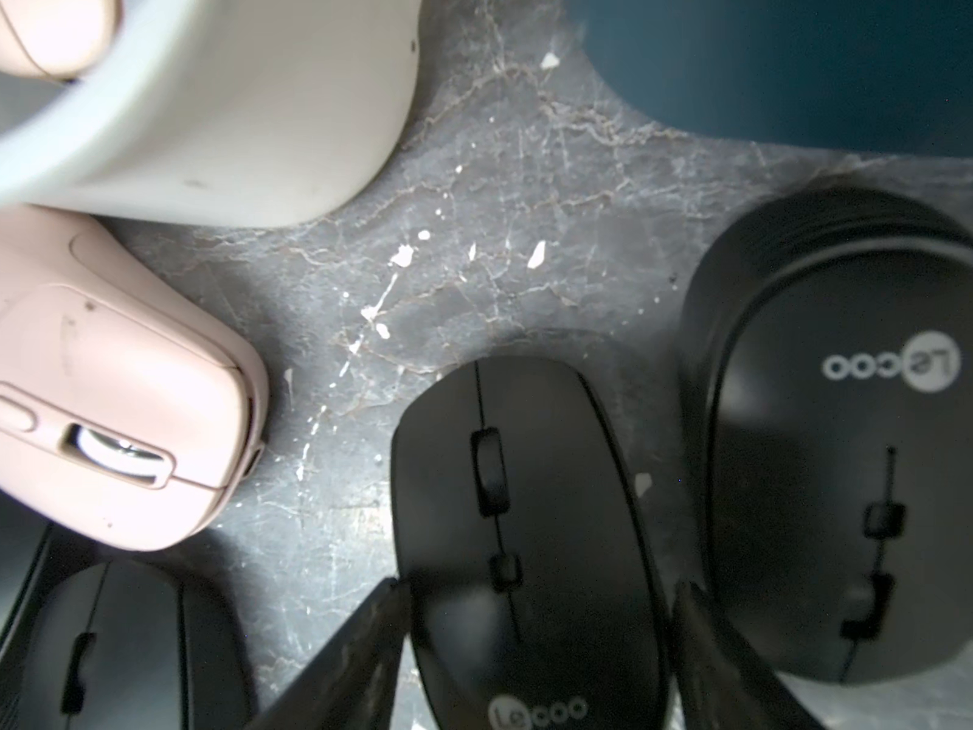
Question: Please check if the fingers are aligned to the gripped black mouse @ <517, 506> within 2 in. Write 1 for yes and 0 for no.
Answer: 1

